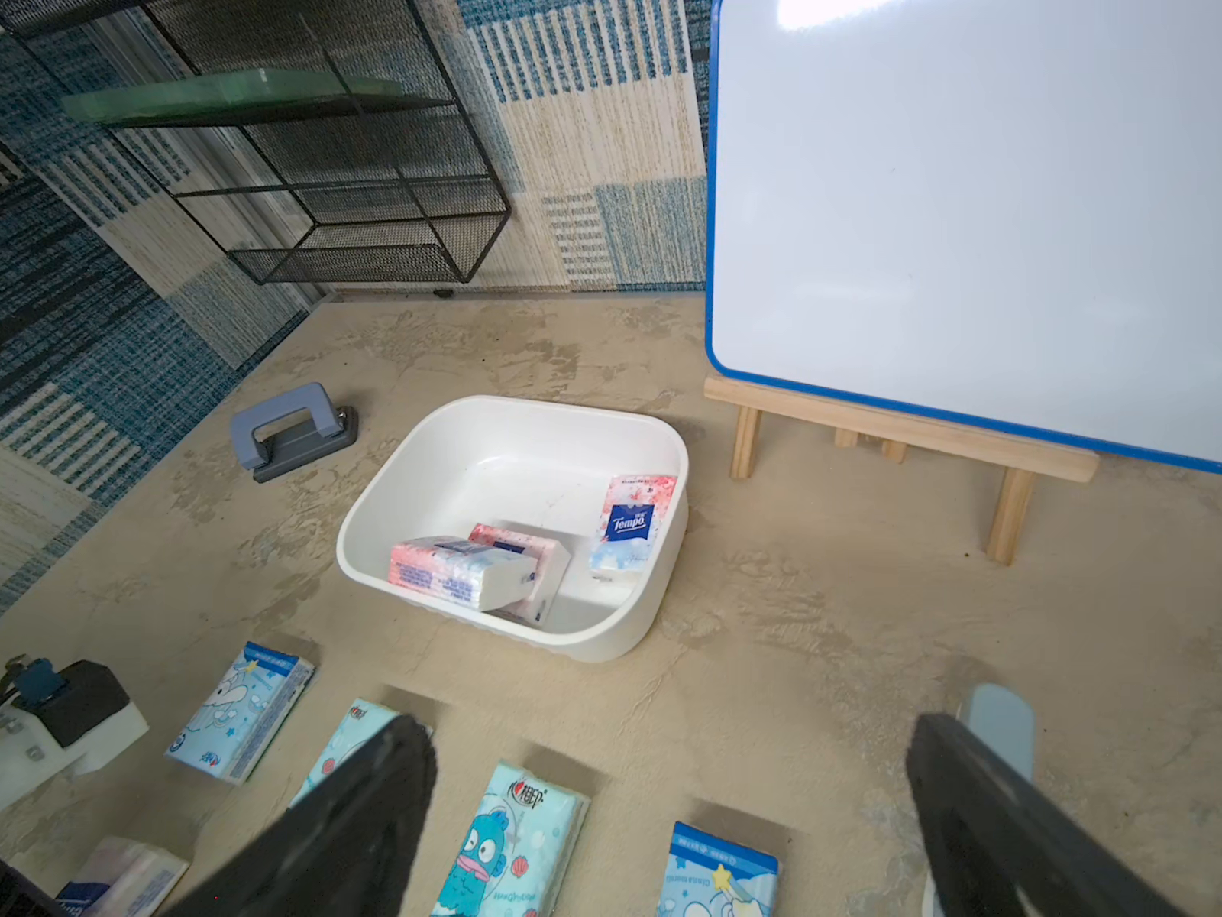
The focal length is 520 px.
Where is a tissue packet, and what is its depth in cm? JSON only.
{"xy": [222, 743], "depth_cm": 33.6}
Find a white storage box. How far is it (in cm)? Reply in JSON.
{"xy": [507, 463], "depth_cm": 47.0}
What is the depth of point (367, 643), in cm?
39.2
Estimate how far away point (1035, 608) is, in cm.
30.9
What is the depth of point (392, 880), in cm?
8.4
